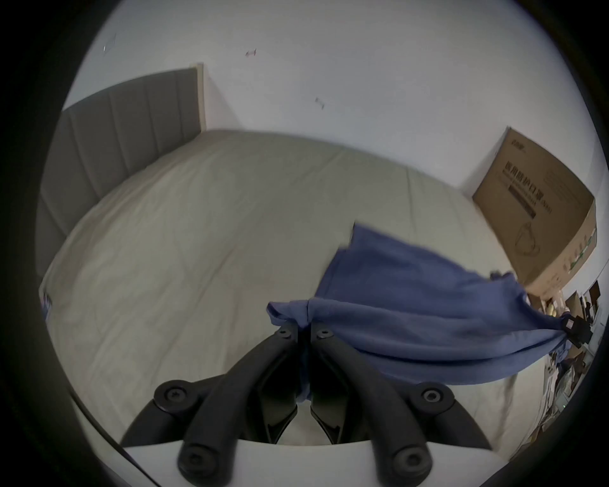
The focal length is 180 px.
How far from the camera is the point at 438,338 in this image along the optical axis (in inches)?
7.89

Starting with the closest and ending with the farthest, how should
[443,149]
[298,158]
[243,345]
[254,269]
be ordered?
1. [243,345]
2. [254,269]
3. [298,158]
4. [443,149]

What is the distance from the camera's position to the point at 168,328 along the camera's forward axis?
17.3 cm

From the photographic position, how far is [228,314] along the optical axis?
0.668ft

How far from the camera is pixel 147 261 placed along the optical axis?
227 millimetres

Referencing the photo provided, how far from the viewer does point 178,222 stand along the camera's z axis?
29.1 cm

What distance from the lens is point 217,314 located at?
0.201 metres

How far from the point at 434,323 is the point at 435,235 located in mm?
247

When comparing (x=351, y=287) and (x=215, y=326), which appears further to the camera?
(x=351, y=287)

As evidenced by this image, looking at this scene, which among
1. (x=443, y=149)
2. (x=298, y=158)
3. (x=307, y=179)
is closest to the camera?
(x=307, y=179)

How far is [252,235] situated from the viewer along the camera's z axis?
29.4cm

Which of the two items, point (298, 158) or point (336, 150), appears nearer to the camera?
point (298, 158)

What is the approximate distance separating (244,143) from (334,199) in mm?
443

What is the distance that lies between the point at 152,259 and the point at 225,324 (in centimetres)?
17.9

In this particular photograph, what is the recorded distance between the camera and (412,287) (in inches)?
10.28

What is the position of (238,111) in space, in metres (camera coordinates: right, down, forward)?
(-0.324, -0.649, 0.686)

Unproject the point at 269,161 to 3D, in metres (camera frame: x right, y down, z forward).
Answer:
(-0.106, -0.247, 0.491)

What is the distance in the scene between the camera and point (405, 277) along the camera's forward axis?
0.890 ft

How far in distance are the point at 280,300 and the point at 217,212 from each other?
0.707ft

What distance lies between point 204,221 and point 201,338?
0.685ft

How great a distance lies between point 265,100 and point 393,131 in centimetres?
58.8

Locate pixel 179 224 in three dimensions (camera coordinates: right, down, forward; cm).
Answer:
(-23.8, -3.7, 28.7)

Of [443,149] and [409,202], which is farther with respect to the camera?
[443,149]
